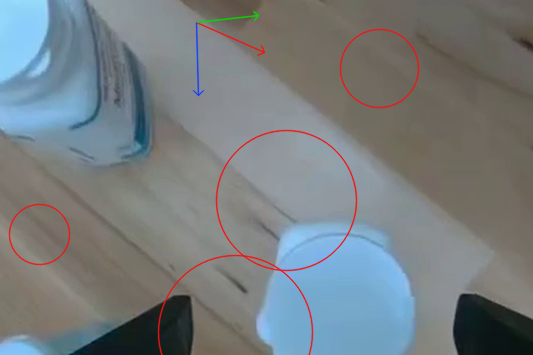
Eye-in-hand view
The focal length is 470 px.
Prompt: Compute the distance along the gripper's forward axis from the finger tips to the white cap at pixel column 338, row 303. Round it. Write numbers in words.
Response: One centimetre.

